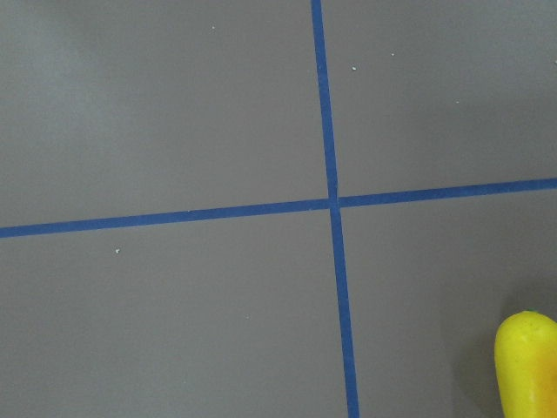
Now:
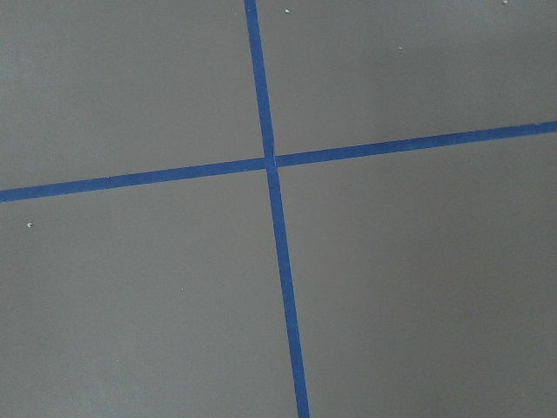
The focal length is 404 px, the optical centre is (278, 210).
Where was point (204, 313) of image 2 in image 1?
[268, 340]
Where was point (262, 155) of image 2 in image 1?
[326, 196]
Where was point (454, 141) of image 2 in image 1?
[509, 189]
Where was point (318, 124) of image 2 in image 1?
[379, 170]
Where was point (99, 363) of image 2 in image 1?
[170, 381]
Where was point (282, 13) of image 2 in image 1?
[349, 70]
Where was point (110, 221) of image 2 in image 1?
[188, 250]
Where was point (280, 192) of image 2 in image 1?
[342, 230]
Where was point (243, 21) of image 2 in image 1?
[314, 77]
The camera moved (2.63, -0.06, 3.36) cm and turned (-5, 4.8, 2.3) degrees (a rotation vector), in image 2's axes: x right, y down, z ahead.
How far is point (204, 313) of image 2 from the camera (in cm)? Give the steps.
Same point in image 1: (268, 340)
Lens distortion: small
Without the rotation = (268, 340) rotated by (5, -4.8, -2.3) degrees = (239, 304)
Disparity in x = 239 - 204 = 35 px
Pixels from centre = 239 - 278 = -39 px
Depth = (focal length * move right - pixels from centre * move ahead) / disparity = (404 * 2.63 - (-39) * 3.36) / 35 = (1062.52 - (-131.04)) / 35 = 1193.56 / 35 = 34.1 cm
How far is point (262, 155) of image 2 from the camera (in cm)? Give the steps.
Same point in image 1: (326, 196)
Lens distortion: small
Without the rotation = (326, 196) rotated by (5, -4.8, -2.3) degrees = (291, 159)
Disparity in x = 291 - 262 = 29 px
Pixels from centre = 291 - 278 = 13 px
Depth = (focal length * move right - pixels from centre * move ahead) / disparity = (404 * 2.63 - 13 * 3.36) / 29 = (1062.52 - 43.68) / 29 = 1018.84 / 29 = 35.1 cm
